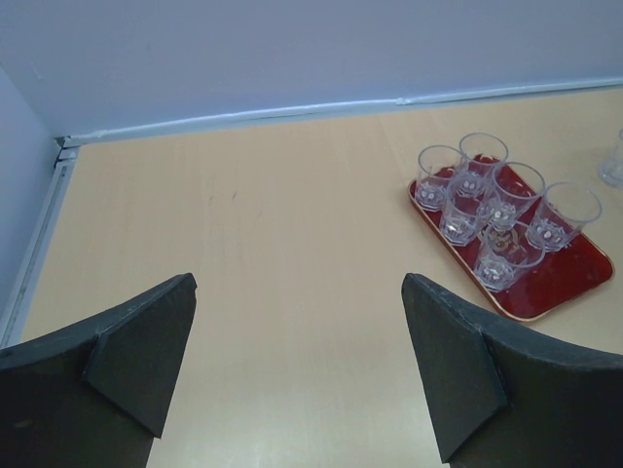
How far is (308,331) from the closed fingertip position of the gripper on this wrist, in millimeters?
295

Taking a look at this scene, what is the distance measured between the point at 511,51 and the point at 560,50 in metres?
0.09

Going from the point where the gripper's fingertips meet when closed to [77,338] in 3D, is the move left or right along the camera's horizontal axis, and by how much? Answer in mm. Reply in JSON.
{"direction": "left", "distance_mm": 47}

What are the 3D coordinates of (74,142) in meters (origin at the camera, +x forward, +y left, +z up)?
(0.650, 0.413, 0.167)

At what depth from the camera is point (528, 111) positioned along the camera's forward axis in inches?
26.08

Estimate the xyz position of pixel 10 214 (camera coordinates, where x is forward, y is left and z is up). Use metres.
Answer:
(0.523, 0.423, 0.034)

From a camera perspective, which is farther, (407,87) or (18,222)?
(407,87)

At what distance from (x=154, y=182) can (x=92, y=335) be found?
0.54 m

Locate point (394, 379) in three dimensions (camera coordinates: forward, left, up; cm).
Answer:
(39.9, -8.5, -14.7)

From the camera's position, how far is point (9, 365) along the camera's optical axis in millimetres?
66

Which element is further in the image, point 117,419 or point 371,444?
point 371,444

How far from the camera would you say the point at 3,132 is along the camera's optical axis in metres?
0.54

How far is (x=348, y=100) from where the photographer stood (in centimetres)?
68.4

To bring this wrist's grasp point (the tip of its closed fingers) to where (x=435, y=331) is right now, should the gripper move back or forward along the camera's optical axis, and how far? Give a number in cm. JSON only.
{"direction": "back", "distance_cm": 3.5}

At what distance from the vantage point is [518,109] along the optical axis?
2.186 feet

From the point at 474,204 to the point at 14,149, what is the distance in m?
0.67

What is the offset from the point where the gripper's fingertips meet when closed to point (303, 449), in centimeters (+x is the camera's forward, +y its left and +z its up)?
(21.2, 0.5, -18.4)

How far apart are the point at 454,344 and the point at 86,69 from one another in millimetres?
674

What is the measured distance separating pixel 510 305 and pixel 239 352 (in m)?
0.32

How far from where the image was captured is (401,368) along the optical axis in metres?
0.41

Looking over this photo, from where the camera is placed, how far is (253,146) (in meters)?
0.62

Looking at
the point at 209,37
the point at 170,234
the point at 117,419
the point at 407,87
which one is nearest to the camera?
the point at 117,419

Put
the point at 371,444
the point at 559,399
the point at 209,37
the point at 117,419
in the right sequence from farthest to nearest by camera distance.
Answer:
the point at 209,37 > the point at 371,444 > the point at 117,419 > the point at 559,399

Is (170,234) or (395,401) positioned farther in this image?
(170,234)

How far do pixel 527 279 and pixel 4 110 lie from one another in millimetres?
750

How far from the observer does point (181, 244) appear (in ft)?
1.66

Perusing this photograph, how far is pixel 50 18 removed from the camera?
1.675 feet
